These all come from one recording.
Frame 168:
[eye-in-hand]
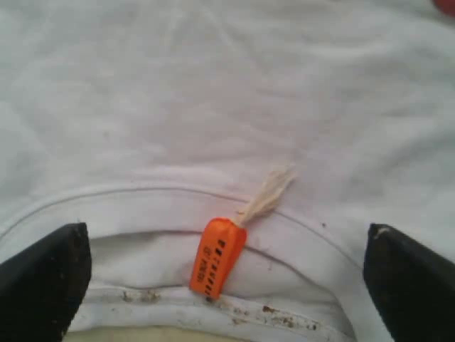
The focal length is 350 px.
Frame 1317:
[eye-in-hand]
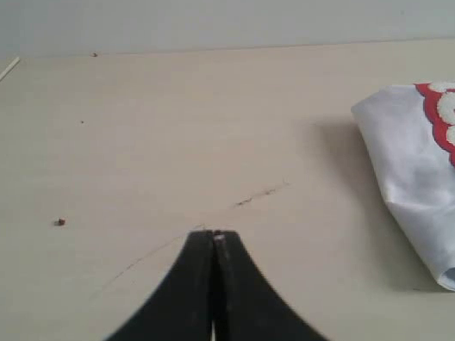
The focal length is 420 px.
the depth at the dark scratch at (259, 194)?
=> 39.4 cm.
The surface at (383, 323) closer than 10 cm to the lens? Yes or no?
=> No.
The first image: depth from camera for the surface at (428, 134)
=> 13.2 cm.
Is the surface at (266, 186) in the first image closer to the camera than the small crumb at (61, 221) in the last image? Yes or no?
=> Yes.
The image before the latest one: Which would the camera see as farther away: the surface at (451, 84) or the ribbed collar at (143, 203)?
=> The ribbed collar at (143, 203).
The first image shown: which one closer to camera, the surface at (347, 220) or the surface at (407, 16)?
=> The surface at (407, 16).
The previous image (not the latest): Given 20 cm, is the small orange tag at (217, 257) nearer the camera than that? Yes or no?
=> Yes.
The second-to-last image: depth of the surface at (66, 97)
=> 13.5 cm.
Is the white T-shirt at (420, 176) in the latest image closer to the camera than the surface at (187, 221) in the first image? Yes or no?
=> No.
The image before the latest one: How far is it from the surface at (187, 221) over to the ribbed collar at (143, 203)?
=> 2.1 cm.
